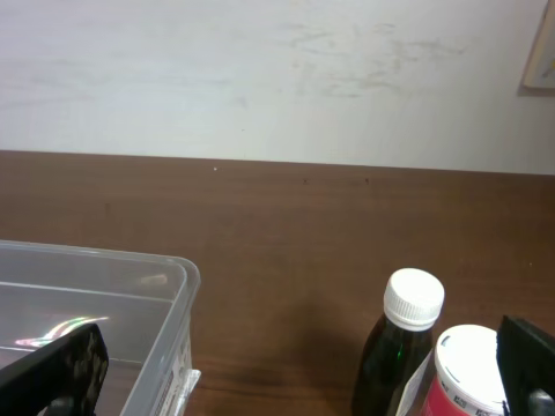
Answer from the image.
Question: For the white cap at pixel column 413, row 295 and the container at pixel column 9, row 292, which is farther from the gripper's fingertips?
Answer: The container

Question: Which side of the image would the small bottle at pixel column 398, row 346 move toward on its way to the container at pixel column 9, row 292, the left or the right?
Answer: Left

Question: To move away from the small bottle, should the gripper go up or down in the image?
Answer: Up

